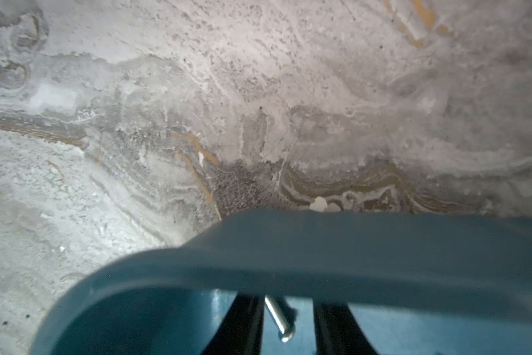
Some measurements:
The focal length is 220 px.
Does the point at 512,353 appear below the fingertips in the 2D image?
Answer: Yes.
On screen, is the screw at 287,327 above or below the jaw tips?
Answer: The screw at 287,327 appears below the jaw tips in the frame.
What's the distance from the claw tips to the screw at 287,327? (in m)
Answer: Looks like 0.030 m.
